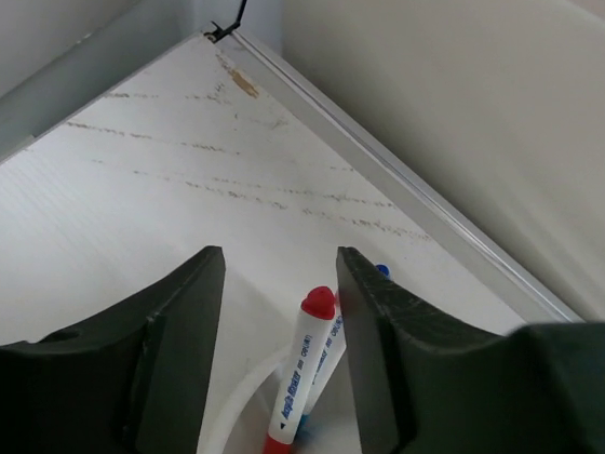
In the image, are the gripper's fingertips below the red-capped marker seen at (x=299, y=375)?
no
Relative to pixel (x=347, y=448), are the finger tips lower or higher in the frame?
higher
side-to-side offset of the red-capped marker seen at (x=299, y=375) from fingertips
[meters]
0.007 meters right
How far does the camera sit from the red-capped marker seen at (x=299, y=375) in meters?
0.166 meters
